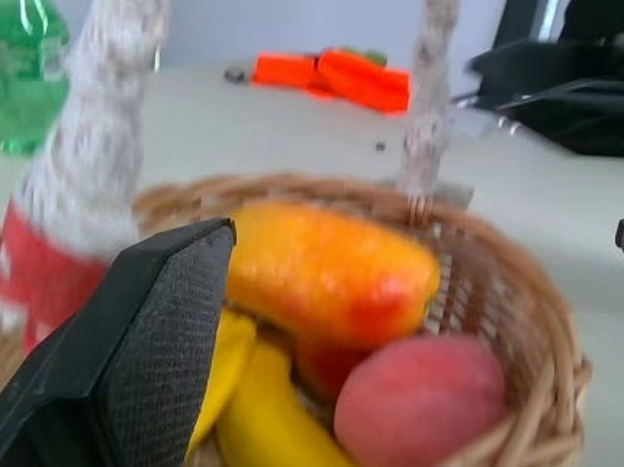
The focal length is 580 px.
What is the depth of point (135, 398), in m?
0.064
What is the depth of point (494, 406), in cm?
20.1
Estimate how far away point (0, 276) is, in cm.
14.3
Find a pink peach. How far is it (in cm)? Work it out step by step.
Pixel: (421, 403)
Edges: (346, 449), (491, 353)
Size in pixels = √((491 − 346)² + (449 − 353)²) = 174 px
Physical size ≈ 6.4 cm
Depth = focal length × physical size / size in pixels = 580 × 6.4 / 174 = 21.3 cm
